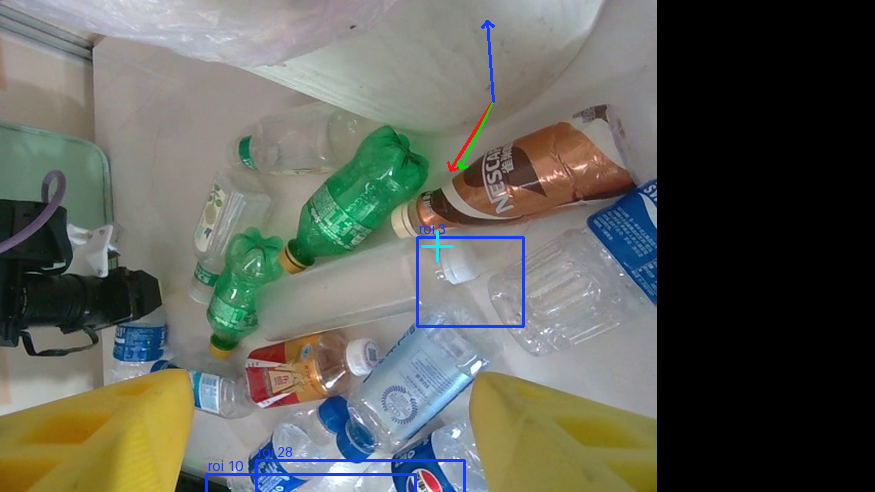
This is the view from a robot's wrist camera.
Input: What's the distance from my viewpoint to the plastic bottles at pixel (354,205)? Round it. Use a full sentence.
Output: The camera is separated from the plastic bottles at pixel (354,205) by 33cm.
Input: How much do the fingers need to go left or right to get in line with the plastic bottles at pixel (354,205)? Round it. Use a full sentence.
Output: Laterally, the plastic bottles at pixel (354,205) lie away from the gripper tips by 2cm to the right.
